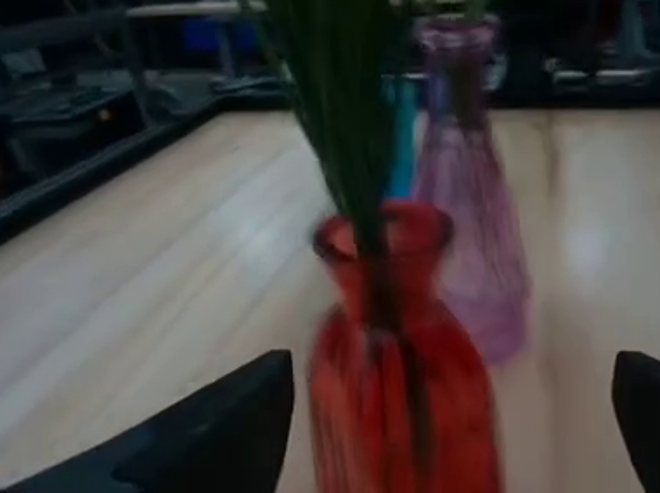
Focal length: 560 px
Q: how far do the fingers have to go forward to get to the pink vase framed ahead at column 461, row 177
I need it in inches.
A: 5.2
Q: Which way should I jog the tool to line it up with the red vase at column 399, row 379, left or right?
A: left
Q: How far should the end effector advance along its axis to be level with the red vase at column 399, row 379? I need it in inches.
A: 1.4
